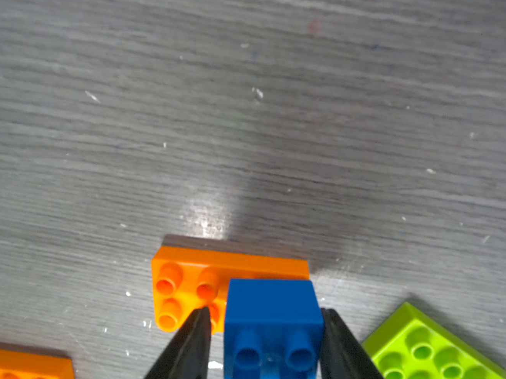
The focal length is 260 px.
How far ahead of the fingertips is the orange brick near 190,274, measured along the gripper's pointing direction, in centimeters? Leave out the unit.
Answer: 1.3
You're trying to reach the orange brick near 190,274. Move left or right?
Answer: left
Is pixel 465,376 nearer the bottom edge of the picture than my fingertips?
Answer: Yes.
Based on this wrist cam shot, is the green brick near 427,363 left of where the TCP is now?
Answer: No.
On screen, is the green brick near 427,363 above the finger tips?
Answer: No.
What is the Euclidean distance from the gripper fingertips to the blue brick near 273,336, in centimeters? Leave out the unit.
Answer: 1.1
